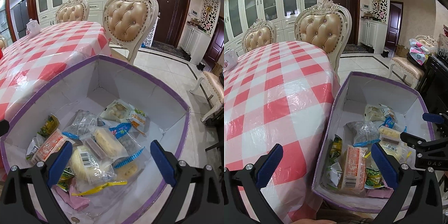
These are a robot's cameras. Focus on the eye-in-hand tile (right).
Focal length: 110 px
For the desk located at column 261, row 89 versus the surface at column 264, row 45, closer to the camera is the desk located at column 261, row 89.
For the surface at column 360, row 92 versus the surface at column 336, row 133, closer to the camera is the surface at column 336, row 133.
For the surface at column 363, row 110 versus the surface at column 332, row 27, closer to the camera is the surface at column 363, row 110.
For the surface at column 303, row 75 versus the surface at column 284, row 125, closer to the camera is the surface at column 284, row 125.
